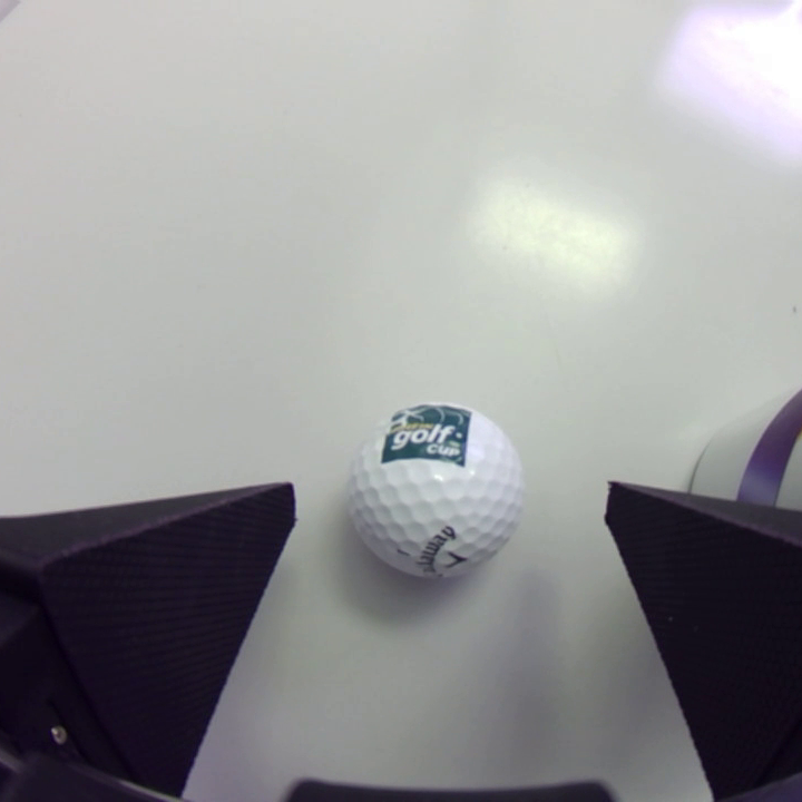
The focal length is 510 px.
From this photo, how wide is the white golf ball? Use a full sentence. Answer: For the white golf ball, the width is 4 centimeters.
